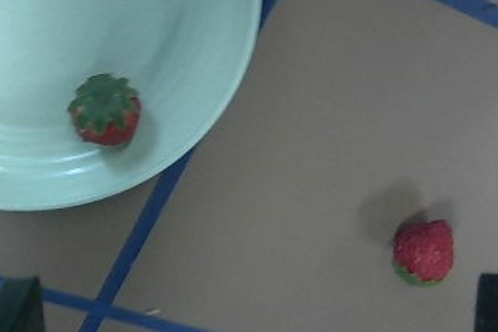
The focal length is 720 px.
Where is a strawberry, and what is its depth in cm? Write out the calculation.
Pixel: (105, 110)
Edges: (71, 101), (140, 117)
Size in pixels = sqrt((140 - 71)^2 + (117 - 101)^2) = 71 px
Physical size: about 3.1 cm
Distance = focal length * physical size / size in pixels = 720 * 3.1 / 71 = 31.4 cm
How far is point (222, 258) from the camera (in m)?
0.399
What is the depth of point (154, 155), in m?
0.335
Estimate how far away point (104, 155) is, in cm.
34.0
